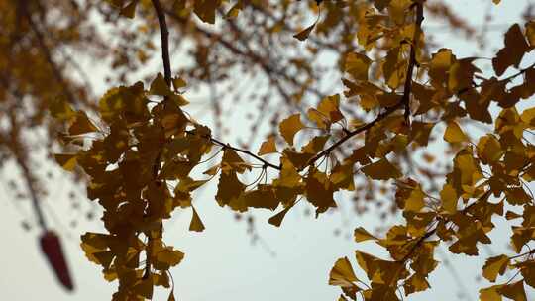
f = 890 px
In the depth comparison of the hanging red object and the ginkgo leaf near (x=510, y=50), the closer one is the ginkgo leaf.
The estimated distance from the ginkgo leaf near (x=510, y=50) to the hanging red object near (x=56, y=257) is two hundred twelve centimetres.
